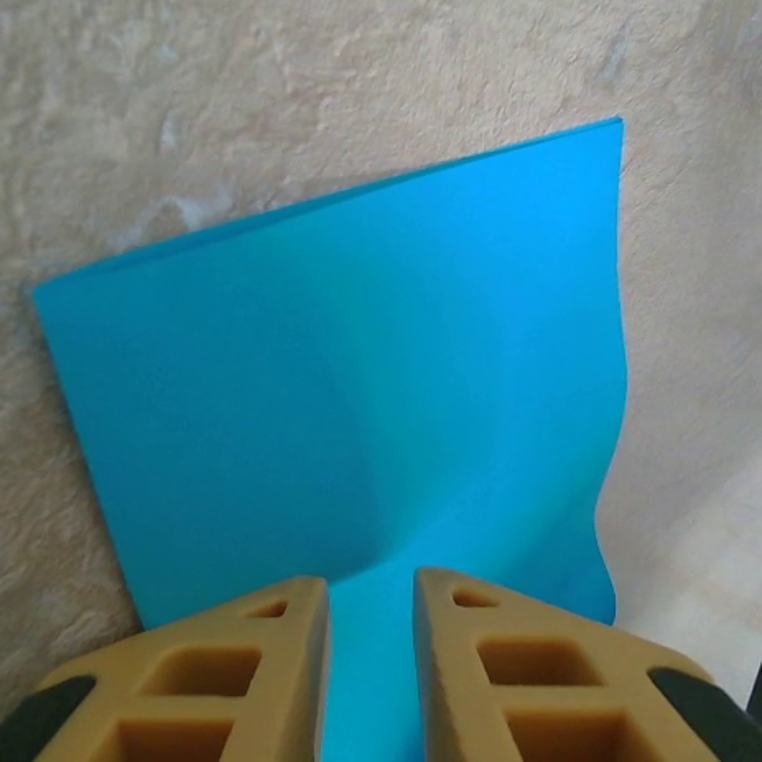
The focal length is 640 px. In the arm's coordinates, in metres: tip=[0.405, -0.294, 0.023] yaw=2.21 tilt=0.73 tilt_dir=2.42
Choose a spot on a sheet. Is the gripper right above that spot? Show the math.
Sheet: at (333, 351)
Going straight down, the gripper lands at: (344, 582)
Offset right in the picture: about -0.003 m
Offset up in the picture: about 0.037 m
Picture right, in the arm's axes = (cos(yaw), sin(yaw)) = (cos(2.21), sin(2.21)) = (-0.597, 0.803)
Picture up, in the arm's axes = (-sin(yaw), cos(yaw)) = (-0.803, -0.597)
Move = offset right * picture right + offset up * picture up = -0.003 * (-0.597, 0.803) + 0.037 * (-0.803, -0.597) = (-0.028, -0.024) m
New position = tip + move = (0.405, -0.294) + (-0.028, -0.024) = (0.377, -0.318) m
Length of the move = sqrt((-0.028)^2 + (-0.024)^2) = 0.037 m
Lined up (within 0.02 m)? 0.037 >= 0.02, so no
